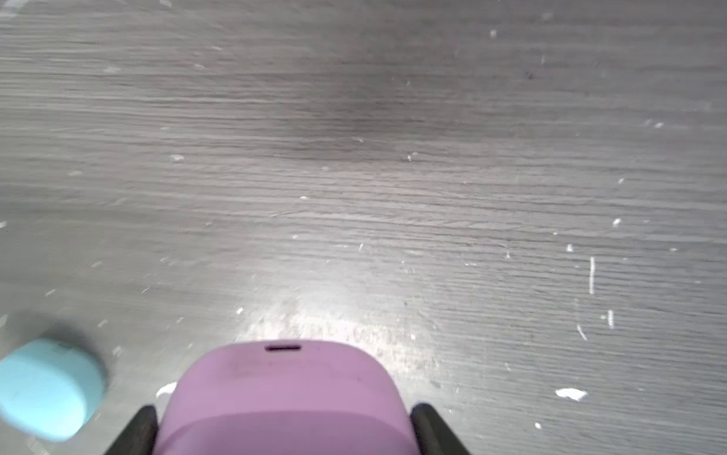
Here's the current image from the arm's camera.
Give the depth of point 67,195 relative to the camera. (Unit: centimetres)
20.1
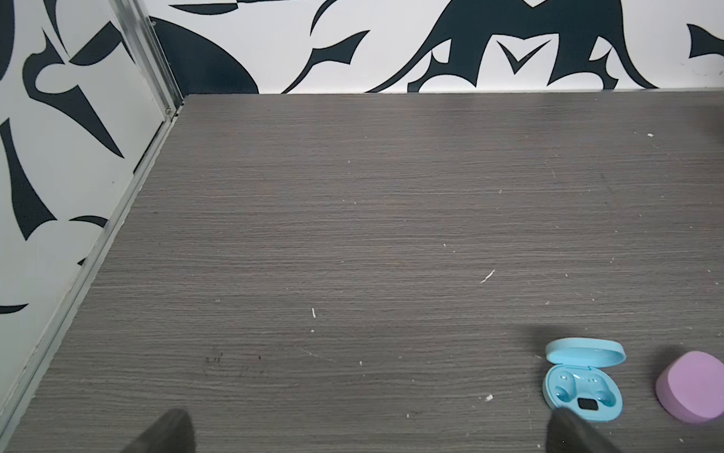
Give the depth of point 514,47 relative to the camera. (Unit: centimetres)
59.0
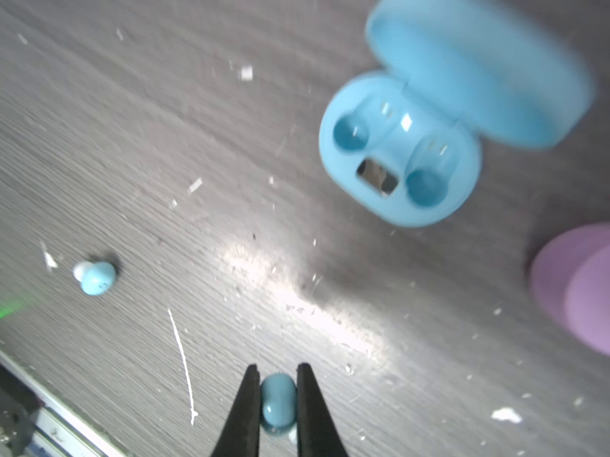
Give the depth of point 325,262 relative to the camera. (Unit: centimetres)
12.9
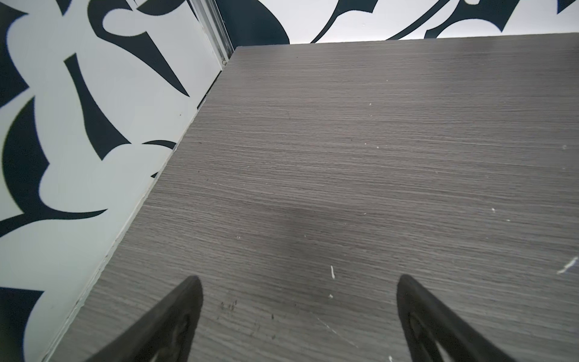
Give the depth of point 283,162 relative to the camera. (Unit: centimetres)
26.1
